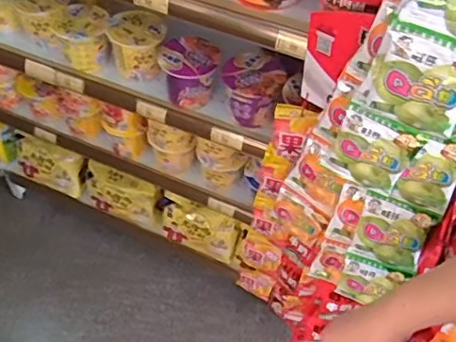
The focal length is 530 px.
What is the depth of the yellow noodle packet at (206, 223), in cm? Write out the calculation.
Endpoints: (161, 213), (238, 243)
Real span ≈ 20.5 cm
Span in the image = √((238 − 161)² + (243 − 213)²) = 83 px
Distance = focal length × real span ÷ span in the image = 530 × 20.5 ÷ 83 = 130.9 cm
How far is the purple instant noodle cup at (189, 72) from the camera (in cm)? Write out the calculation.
Endpoints: (189, 35), (189, 109)
Real span ≈ 13.4 cm
Span in the image = 109 − 35 = 74 px
Distance = focal length × real span ÷ span in the image = 530 × 13.4 ÷ 74 = 96.0 cm
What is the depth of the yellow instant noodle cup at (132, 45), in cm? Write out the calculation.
Endpoints: (136, 9), (136, 80)
Real span ≈ 13.4 cm
Span in the image = 80 − 9 = 71 px
Distance = focal length × real span ÷ span in the image = 530 × 13.4 ÷ 71 = 100.0 cm
